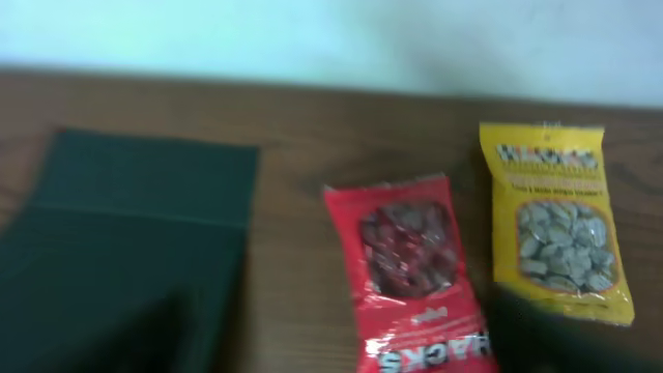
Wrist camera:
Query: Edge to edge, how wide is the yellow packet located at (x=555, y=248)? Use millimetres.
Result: about 100 millimetres
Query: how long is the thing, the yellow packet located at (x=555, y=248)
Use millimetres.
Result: about 166 millimetres
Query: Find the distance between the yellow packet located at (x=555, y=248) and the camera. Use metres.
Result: about 0.272 metres
